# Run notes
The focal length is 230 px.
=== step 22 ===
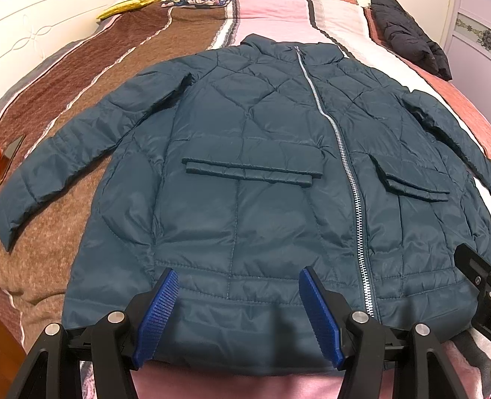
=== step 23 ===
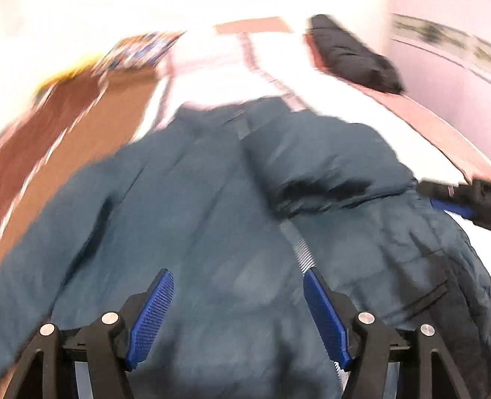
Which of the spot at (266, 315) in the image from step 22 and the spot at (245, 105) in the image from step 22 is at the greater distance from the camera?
The spot at (245, 105) in the image from step 22
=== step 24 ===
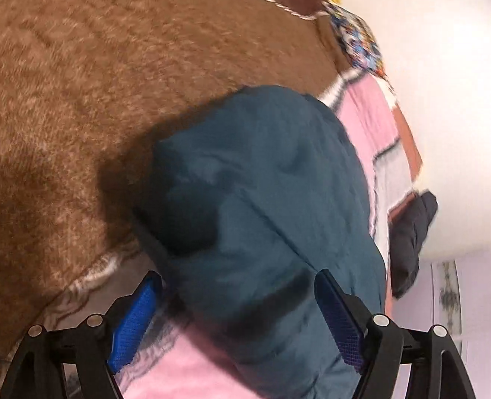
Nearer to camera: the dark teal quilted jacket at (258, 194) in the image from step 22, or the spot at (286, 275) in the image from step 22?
The spot at (286, 275) in the image from step 22
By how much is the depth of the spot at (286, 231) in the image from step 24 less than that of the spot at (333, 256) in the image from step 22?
6.8cm
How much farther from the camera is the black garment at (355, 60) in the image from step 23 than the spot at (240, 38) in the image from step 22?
20.5cm
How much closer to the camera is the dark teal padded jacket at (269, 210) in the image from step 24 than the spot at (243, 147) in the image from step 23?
22.1cm
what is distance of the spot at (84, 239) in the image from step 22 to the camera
About 17.6cm
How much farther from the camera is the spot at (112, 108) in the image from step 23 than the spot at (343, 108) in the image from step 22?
31.7cm
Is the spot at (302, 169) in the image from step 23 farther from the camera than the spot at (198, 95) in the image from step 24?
Yes
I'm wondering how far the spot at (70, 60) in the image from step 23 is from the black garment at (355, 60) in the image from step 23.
About 145.8cm
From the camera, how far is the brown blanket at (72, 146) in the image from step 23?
About 45.2cm
